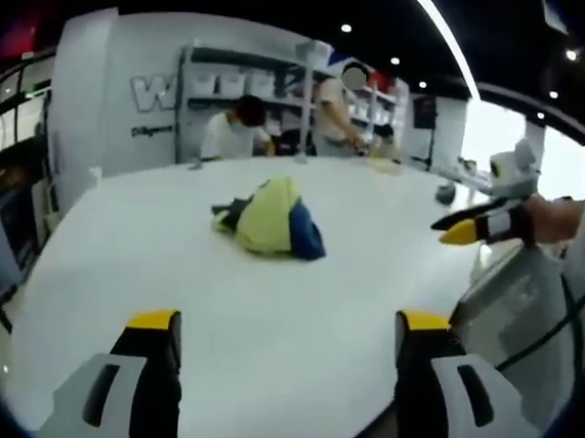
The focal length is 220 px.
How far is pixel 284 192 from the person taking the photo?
16.08 inches

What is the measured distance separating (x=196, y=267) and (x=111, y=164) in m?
2.548

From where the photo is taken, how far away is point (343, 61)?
2.918 m

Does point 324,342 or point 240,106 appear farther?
point 240,106

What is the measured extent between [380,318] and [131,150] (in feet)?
9.227

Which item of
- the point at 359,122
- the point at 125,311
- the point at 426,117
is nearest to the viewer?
the point at 125,311

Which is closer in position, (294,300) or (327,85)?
(294,300)

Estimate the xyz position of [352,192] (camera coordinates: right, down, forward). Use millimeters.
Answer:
(229, -99, 801)

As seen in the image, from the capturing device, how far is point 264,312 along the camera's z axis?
0.261 m

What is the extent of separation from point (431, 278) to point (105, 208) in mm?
854

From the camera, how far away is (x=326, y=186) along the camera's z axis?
837 millimetres

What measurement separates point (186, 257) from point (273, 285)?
6.36 inches

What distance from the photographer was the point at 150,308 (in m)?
0.229

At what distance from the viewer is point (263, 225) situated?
37.5 cm

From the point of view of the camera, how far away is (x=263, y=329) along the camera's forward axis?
237mm

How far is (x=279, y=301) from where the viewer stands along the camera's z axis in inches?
11.14

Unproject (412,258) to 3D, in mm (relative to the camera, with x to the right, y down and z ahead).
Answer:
(255, 83, 409)

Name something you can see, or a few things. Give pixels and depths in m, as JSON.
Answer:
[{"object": "crumpled garment", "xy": [273, 218], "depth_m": 0.380}, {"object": "white table", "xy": [292, 300], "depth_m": 0.287}]
